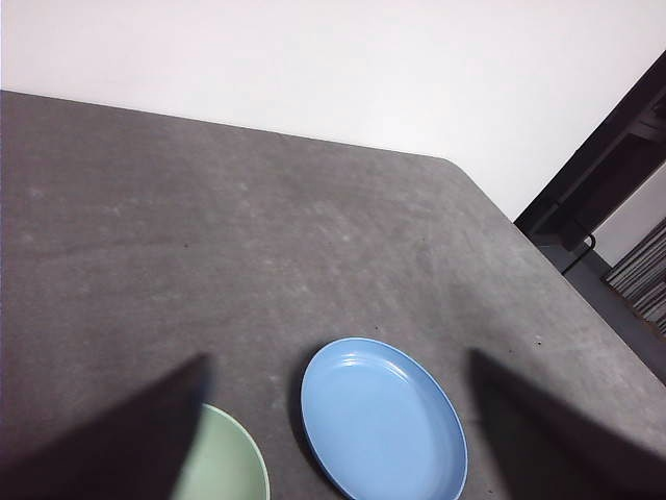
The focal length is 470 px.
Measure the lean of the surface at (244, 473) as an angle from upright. Approximately 30 deg
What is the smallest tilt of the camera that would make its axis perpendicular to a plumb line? Approximately 34 deg
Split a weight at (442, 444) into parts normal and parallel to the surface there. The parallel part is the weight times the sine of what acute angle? Approximately 32 deg
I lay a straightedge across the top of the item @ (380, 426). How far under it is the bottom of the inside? Approximately 0.021 m
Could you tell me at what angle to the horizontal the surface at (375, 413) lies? Approximately 1 deg
